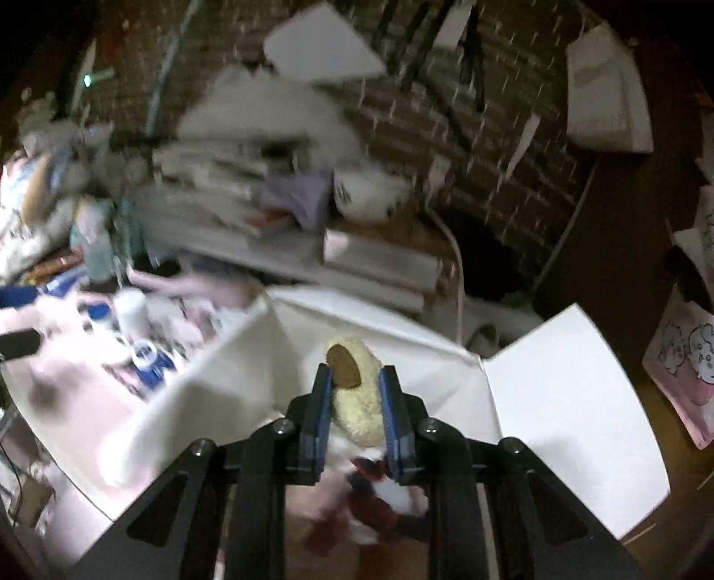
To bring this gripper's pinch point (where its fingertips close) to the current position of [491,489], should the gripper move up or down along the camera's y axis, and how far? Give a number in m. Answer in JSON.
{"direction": "down", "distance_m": 0.019}

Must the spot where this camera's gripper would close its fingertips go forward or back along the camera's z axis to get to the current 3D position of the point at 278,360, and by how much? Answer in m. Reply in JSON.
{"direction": "forward", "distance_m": 0.047}

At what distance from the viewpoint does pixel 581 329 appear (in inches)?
4.05

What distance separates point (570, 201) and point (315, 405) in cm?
74.3

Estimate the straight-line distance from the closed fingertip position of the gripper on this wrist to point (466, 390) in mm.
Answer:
69

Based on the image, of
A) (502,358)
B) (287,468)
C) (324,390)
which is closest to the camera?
(287,468)

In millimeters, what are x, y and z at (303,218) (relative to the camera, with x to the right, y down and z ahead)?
(-73, -117, 361)

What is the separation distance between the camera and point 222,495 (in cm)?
6.0

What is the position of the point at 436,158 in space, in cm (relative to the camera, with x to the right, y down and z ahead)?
(17.7, -31.7, 52.2)

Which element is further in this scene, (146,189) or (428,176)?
(428,176)

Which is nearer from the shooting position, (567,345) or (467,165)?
(567,345)

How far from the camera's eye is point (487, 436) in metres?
0.12

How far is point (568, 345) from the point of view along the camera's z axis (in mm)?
105

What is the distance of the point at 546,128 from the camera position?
42.4cm

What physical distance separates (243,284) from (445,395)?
28.7 centimetres

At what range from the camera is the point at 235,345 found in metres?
0.14

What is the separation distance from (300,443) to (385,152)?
0.60m

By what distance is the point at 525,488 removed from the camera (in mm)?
47

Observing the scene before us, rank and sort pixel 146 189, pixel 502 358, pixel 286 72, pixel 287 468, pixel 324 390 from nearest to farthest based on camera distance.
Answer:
pixel 287 468 → pixel 324 390 → pixel 502 358 → pixel 146 189 → pixel 286 72

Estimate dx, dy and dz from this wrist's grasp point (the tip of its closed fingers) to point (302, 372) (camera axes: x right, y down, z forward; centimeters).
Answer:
(-3.8, 1.1, 4.9)

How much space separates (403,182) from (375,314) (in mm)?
216

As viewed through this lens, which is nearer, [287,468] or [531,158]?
[287,468]

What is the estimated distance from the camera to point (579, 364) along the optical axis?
0.309 feet

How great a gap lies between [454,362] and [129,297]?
313 mm

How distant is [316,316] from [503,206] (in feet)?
1.89

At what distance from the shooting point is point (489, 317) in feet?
1.09

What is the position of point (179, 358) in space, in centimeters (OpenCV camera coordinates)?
(-17.0, 5.4, 21.9)
